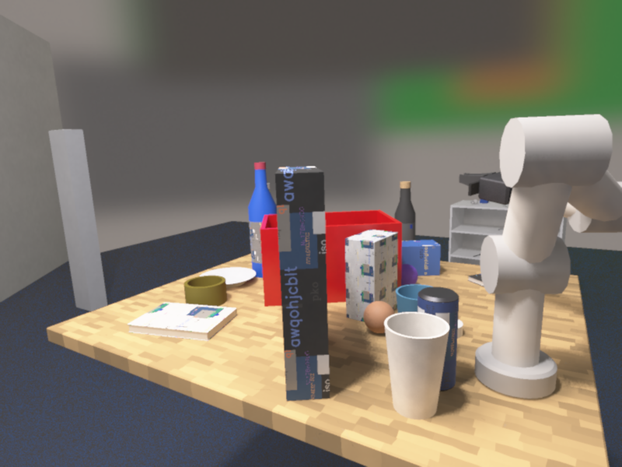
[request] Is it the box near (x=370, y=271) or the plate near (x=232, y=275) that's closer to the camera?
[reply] The box is closer to the camera.
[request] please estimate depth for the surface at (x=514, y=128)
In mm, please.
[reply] It's 448 mm away.
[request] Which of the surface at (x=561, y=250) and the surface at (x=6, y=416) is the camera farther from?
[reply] My answer is the surface at (x=6, y=416).
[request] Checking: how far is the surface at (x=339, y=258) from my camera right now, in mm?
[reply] The depth is 861 mm.
